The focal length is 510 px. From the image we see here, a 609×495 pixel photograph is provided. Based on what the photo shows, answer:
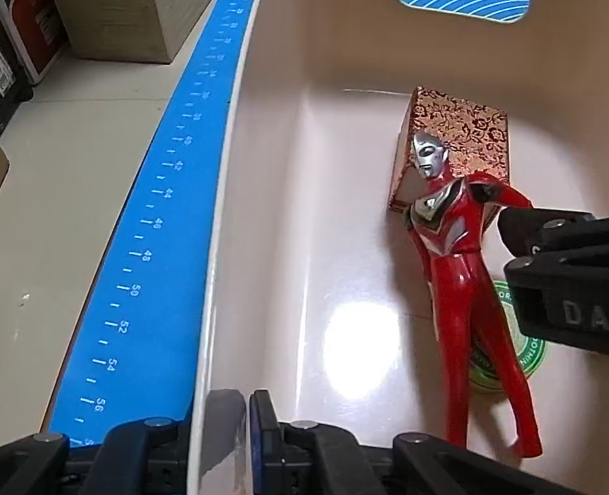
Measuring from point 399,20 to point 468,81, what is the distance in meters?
0.061

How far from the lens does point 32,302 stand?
0.722 m

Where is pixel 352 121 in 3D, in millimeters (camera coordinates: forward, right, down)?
(299, 30, -76)

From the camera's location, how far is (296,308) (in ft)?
0.758

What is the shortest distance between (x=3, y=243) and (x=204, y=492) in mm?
850

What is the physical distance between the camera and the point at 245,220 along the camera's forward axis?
0.156 meters

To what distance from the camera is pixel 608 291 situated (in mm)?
98

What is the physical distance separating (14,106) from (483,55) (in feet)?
3.266

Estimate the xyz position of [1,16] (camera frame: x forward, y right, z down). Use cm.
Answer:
(80.2, -58.4, -47.8)

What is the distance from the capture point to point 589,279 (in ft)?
0.337

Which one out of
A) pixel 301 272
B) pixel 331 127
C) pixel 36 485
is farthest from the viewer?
pixel 331 127

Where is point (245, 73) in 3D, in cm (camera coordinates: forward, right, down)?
(15.3, -1.8, -5.5)

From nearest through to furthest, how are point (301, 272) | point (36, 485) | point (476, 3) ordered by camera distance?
point (36, 485) < point (301, 272) < point (476, 3)

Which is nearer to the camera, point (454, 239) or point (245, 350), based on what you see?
point (245, 350)

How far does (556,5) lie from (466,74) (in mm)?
77

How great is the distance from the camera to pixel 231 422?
0.122 metres

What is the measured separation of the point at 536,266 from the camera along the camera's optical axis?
0.401 feet

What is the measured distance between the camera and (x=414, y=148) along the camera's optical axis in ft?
0.776

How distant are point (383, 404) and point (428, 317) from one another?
0.159 feet

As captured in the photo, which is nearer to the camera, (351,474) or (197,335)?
(351,474)

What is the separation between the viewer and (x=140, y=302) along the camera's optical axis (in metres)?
0.234

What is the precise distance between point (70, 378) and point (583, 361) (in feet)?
0.825

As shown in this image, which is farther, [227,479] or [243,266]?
[243,266]
